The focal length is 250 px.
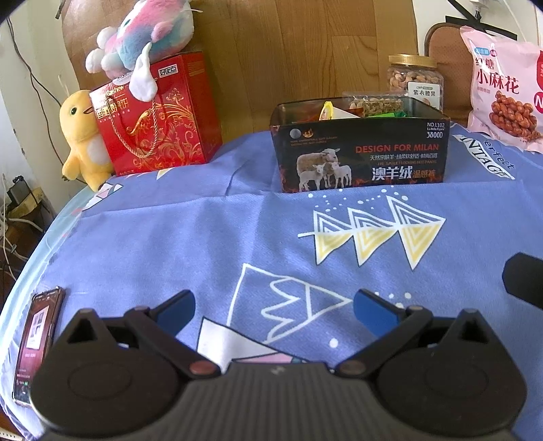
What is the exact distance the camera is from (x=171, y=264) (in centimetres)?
23.4

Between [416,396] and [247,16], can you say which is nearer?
[416,396]

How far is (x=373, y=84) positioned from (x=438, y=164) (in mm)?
272

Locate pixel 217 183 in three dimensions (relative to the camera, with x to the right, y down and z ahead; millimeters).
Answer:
(-81, -67, 330)

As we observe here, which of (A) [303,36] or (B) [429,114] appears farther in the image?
(A) [303,36]

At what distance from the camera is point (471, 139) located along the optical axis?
0.33 meters

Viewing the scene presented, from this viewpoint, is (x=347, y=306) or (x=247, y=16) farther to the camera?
(x=247, y=16)

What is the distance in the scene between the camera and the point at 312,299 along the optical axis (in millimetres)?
181

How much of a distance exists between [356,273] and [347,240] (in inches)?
1.52

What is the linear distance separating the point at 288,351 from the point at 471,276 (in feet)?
0.53

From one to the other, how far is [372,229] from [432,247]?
0.06 metres

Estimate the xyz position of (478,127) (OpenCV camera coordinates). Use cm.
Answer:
(42.5, -22.3, 37.3)

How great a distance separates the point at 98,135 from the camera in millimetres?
380

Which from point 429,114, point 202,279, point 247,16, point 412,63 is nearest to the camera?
point 202,279

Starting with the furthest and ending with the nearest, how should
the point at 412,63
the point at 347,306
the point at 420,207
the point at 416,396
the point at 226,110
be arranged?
the point at 226,110, the point at 412,63, the point at 420,207, the point at 347,306, the point at 416,396

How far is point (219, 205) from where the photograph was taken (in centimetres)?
29.2

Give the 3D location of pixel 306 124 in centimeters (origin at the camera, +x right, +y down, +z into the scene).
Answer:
(2.9, -10.7, 23.3)

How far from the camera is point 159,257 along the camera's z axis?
0.804ft

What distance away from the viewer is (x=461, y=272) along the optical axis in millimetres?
170

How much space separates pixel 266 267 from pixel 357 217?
0.10m

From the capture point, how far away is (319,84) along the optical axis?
427 mm

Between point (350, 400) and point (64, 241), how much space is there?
1.511ft

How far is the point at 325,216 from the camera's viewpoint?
24.8 centimetres
